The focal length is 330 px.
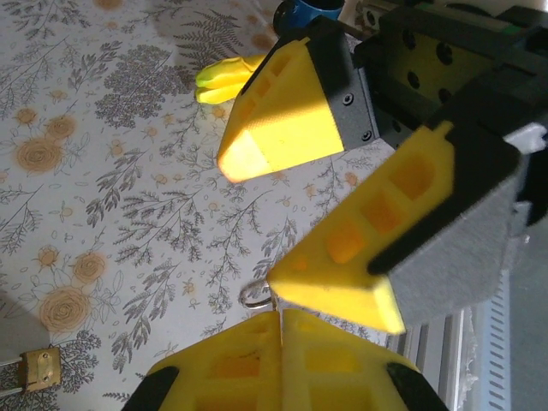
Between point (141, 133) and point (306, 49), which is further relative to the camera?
point (141, 133)

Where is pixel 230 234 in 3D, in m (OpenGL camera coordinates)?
(-0.052, -0.031, -0.375)

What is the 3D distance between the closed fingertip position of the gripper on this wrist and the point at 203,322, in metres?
0.256

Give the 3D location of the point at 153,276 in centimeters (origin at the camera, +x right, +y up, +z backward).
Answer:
(-12.3, -7.0, -33.3)

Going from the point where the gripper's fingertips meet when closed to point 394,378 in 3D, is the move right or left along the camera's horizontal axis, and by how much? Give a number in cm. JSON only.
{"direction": "right", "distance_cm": 1.9}

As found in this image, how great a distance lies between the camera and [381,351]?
6.8cm

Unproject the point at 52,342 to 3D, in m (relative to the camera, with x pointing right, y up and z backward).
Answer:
(-0.194, -0.119, -0.286)

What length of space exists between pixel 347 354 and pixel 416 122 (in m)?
0.101

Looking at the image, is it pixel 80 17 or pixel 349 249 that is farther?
pixel 80 17

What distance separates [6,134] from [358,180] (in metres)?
0.422

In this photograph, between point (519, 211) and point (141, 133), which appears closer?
point (519, 211)

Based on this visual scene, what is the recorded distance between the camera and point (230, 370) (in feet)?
0.237

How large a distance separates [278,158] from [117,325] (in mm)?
248

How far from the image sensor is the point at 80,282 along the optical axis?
0.313m

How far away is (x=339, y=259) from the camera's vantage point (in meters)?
0.083

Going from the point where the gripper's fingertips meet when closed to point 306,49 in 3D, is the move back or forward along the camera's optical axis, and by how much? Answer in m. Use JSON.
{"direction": "forward", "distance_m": 0.039}

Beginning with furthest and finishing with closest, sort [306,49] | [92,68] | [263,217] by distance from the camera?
1. [92,68]
2. [263,217]
3. [306,49]

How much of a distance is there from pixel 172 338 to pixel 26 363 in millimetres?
111

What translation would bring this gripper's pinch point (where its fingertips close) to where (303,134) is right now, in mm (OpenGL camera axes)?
(10, 67, -61)

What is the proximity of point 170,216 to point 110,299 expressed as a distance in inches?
4.02

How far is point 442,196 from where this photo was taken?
0.236 ft

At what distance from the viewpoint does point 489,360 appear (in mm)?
386

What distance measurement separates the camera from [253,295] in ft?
1.149

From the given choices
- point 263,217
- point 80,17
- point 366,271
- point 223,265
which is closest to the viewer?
point 366,271

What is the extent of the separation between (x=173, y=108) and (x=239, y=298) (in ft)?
0.850

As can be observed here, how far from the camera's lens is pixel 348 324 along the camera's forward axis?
36.2 centimetres

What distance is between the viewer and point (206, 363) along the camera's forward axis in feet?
0.219
